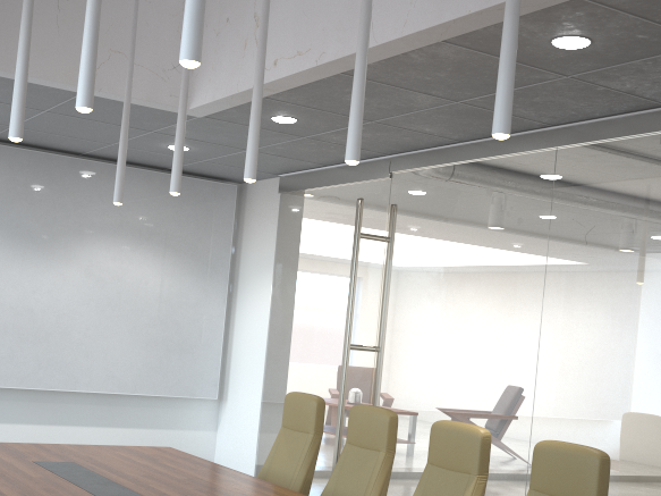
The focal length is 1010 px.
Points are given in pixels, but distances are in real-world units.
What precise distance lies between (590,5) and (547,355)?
3.11m

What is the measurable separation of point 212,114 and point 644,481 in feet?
13.9

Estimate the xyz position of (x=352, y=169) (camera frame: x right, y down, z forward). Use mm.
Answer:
(201, -749, 9828)

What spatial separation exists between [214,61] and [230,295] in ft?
14.7

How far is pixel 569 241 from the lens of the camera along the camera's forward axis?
24.3 ft

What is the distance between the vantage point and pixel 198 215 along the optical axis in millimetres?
11311

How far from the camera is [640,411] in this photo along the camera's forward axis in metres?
6.70

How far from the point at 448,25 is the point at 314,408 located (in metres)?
2.65

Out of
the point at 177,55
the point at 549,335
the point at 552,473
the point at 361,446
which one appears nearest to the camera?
the point at 552,473

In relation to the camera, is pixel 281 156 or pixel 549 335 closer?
pixel 549 335

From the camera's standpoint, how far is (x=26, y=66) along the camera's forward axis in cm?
493

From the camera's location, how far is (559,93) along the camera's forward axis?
671 centimetres

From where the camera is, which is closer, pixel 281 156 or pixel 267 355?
pixel 281 156

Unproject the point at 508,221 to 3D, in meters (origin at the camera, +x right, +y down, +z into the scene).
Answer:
(1.37, -0.20, 7.97)

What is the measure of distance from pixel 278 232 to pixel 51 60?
4.02m

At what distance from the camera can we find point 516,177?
7965 millimetres

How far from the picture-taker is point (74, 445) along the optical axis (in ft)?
22.1

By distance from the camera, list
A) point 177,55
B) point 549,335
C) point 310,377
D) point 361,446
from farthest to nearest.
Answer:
1. point 310,377
2. point 177,55
3. point 549,335
4. point 361,446

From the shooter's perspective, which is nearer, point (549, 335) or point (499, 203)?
point (549, 335)

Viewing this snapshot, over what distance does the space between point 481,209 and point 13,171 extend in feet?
16.0

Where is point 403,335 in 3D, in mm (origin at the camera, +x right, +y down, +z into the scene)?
(634, 769, 8874)

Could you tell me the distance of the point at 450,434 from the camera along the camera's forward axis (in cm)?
552

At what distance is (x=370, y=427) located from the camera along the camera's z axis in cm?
613
